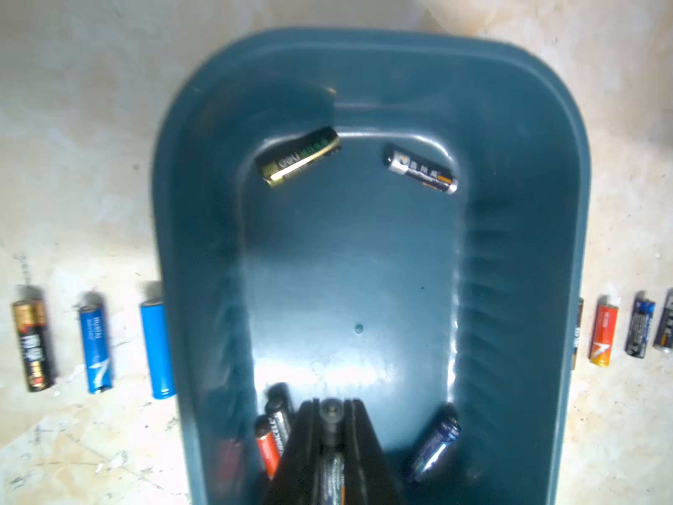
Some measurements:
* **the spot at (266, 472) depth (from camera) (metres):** 0.168
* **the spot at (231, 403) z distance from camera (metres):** 0.142
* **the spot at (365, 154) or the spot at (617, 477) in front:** spot at (365, 154)
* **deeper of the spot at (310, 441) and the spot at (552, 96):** spot at (552, 96)
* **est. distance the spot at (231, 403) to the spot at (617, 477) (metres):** 0.329
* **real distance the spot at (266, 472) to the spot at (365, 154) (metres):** 0.183
